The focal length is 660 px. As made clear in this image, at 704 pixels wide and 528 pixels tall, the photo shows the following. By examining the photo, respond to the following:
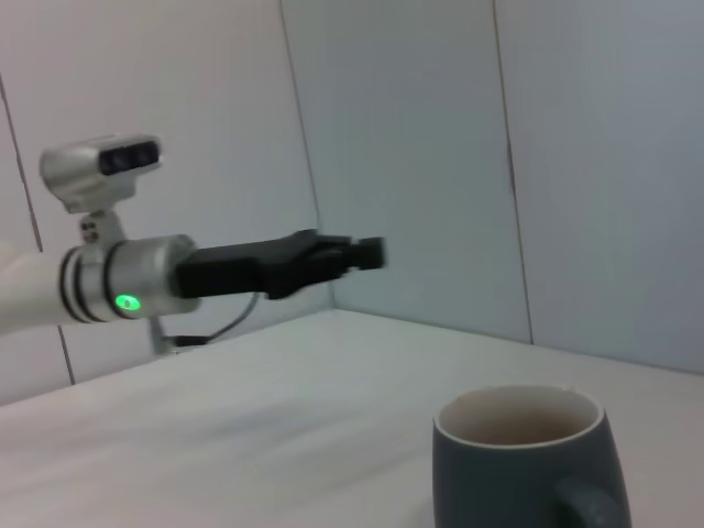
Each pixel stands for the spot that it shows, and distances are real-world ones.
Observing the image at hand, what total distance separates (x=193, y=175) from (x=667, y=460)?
0.676 m

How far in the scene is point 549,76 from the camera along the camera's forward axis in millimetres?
605

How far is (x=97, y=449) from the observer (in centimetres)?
60.3

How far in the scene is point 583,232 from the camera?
24.24 inches

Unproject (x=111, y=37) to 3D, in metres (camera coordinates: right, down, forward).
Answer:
(-0.307, -0.282, 0.832)

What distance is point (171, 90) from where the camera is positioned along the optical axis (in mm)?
876

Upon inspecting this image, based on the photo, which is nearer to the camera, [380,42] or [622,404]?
[622,404]

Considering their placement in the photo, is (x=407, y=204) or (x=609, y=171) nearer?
(x=609, y=171)

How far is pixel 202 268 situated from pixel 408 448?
0.674 feet

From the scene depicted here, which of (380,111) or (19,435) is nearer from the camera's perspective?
(19,435)

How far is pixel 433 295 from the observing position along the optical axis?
2.679 feet

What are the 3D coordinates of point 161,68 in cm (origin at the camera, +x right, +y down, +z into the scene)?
(-25.6, -25.4, 86.6)

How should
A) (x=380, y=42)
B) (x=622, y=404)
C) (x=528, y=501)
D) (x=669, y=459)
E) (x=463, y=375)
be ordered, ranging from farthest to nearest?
(x=380, y=42), (x=463, y=375), (x=622, y=404), (x=669, y=459), (x=528, y=501)

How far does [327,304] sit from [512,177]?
436mm

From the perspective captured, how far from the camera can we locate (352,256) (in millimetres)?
499

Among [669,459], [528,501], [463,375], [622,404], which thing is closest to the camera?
[528,501]

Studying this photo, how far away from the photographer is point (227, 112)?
0.918 meters

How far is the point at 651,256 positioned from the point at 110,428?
20.53 inches

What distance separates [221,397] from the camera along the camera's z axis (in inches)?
27.27

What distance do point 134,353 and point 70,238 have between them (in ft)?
0.554

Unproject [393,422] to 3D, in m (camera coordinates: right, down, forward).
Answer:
(0.028, 0.132, 0.559)

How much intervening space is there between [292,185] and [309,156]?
0.049 meters

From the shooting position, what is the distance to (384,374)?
26.86 inches
